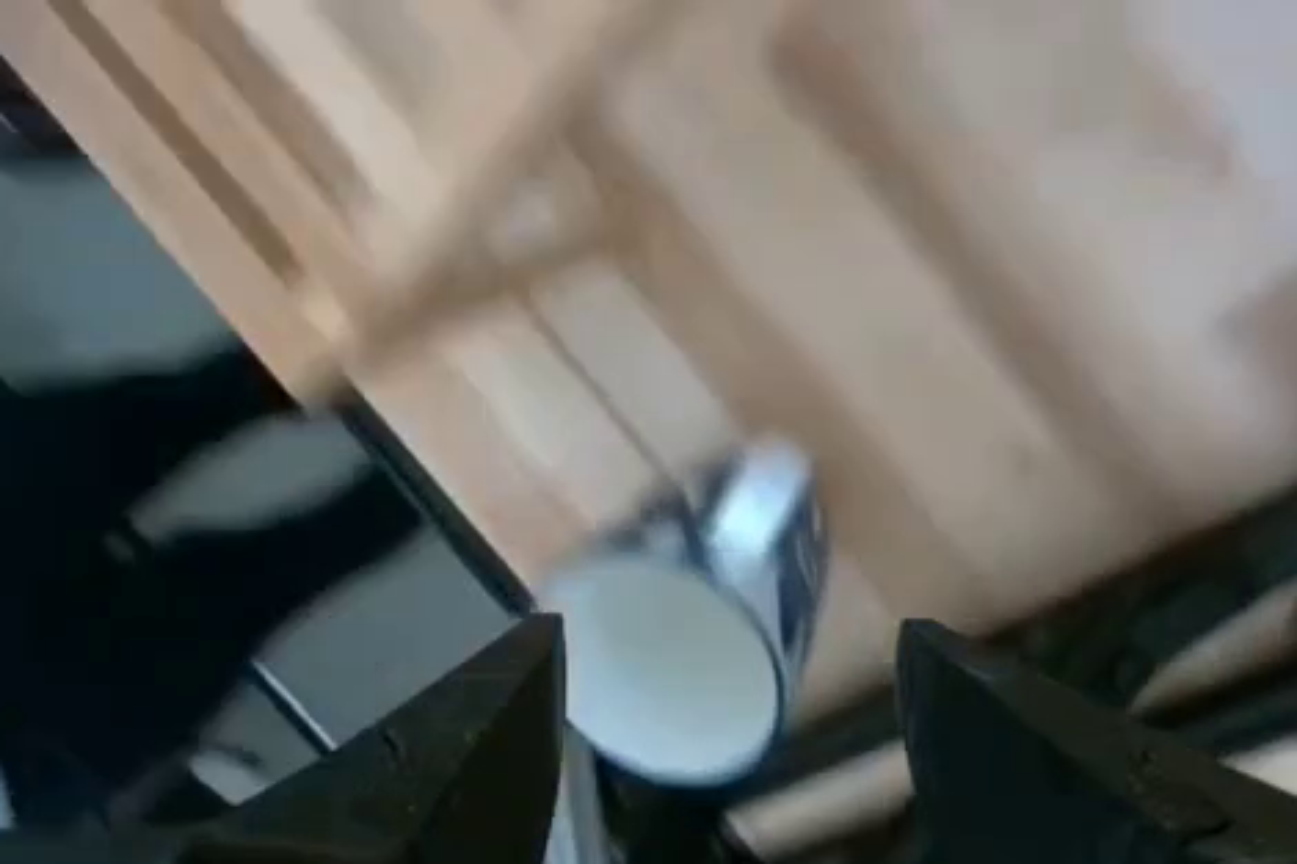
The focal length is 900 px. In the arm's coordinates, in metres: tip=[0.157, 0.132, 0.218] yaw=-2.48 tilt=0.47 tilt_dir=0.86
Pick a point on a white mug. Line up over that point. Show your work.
White mug: pixel (682, 650)
Where the gripper would land: (990, 287)
Gap right in the picture ≈ -0.056 m
Gap up in the picture ≈ -0.088 m
Picture right, in the arm's axes = (cos(yaw), sin(yaw)) = (cos(-2.48), sin(-2.48)) = (-0.789, -0.614)
Picture up, in the arm's axes = (-sin(yaw), cos(yaw)) = (0.614, -0.789)
Move = gap right × picture right + gap up × picture up = -0.056 × (-0.789, -0.614) + (-0.088) × (0.614, -0.789) = (-0.010, 0.104) m
Target = tip + move = (0.157, 0.132) + (-0.010, 0.104) = (0.147, 0.236) m
Distance to move = √((-0.010)² + 0.104²) = 0.104 m
Already lined up (within 0.02 m)? 0.104 ≥ 0.02, so no
